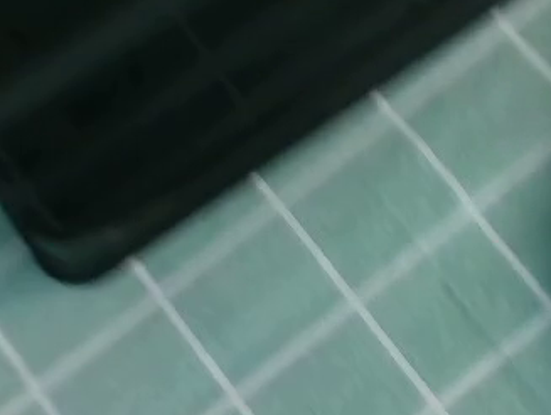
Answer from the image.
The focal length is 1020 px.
Prompt: Would you say the spot at pixel 543,264 sits under 16cm away from the camera?
Response: no

Prompt: Would you say the spot at pixel 27,9 sits under 54cm away from the camera?
Response: yes

Prompt: Would you say the spot at pixel 462,206 sits under 90cm away from the camera?
Response: yes

Prompt: Would you say the spot at pixel 403,334 sits under 70cm away from the camera?
Response: yes

